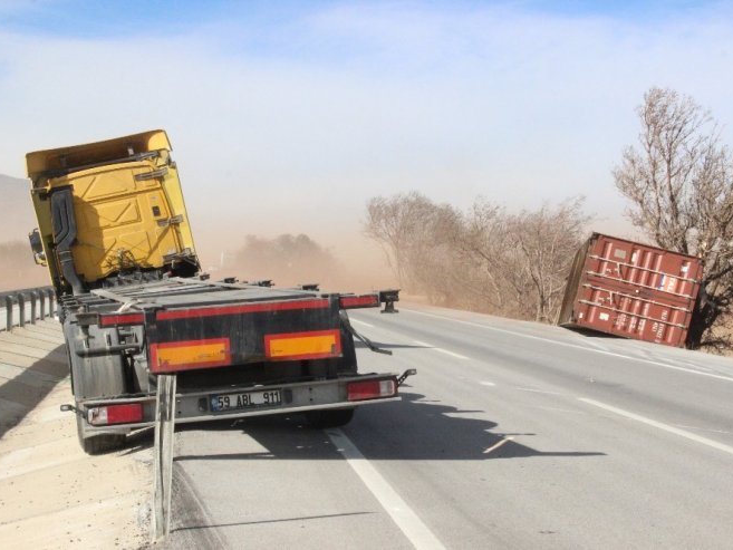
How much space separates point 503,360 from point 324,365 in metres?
8.07

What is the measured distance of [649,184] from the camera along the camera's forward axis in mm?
27209

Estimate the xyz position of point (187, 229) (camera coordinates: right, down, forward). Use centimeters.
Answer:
(-267, -68, 1304)

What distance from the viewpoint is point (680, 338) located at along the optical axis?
21083mm

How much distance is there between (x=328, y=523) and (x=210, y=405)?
1.55m

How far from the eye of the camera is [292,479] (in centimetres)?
648

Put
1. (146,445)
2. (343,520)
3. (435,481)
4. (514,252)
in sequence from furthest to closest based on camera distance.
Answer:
(514,252) > (146,445) > (435,481) > (343,520)

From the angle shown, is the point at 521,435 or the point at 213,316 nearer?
the point at 213,316

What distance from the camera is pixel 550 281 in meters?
36.2

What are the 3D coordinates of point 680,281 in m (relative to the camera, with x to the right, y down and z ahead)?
(7.62, 0.16, 21.22)

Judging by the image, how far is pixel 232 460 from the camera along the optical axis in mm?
7140

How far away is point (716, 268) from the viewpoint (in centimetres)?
2558

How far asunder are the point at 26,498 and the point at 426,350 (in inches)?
413

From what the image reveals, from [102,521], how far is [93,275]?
7400mm

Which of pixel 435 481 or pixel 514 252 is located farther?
pixel 514 252

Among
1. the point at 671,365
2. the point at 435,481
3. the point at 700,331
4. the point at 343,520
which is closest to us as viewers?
the point at 343,520

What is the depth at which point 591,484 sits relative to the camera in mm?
6239

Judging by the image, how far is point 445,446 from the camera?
757 centimetres

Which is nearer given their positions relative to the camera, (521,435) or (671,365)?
(521,435)

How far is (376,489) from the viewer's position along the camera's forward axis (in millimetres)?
6133

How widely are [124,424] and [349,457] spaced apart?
187 centimetres

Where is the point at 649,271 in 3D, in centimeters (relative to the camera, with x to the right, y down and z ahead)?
(695, -8, 2140)

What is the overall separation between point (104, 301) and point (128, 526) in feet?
10.5
